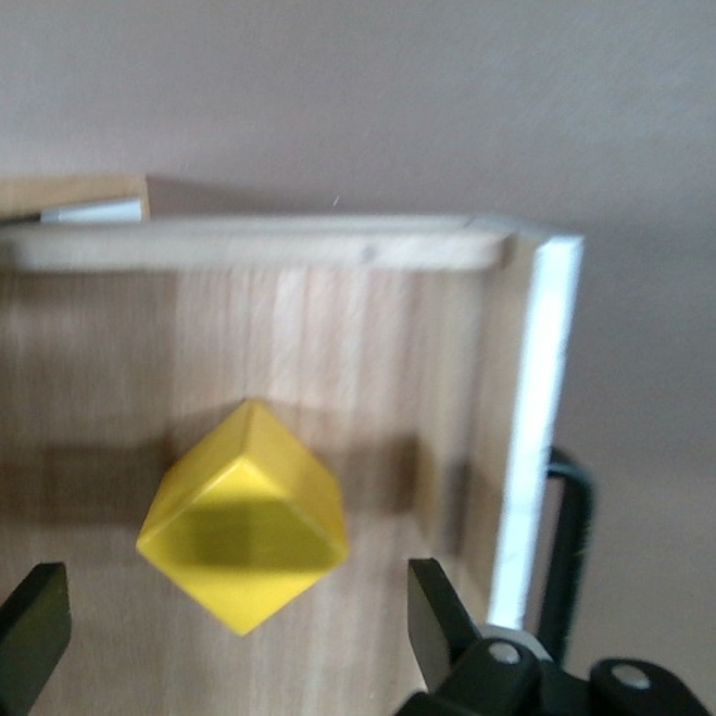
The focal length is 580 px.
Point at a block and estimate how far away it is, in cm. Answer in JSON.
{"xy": [242, 513], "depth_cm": 16.8}
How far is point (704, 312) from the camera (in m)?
0.31
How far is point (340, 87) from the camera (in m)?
0.30
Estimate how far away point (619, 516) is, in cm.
35.2
